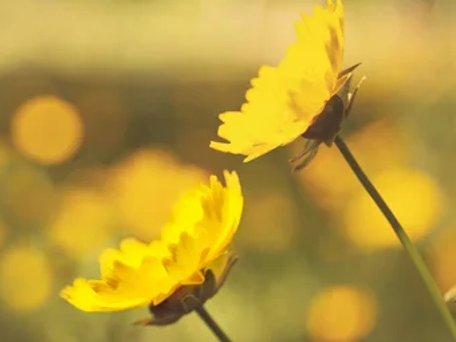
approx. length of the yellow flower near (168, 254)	4.5cm
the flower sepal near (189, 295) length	2.8cm
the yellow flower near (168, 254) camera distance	29.7cm
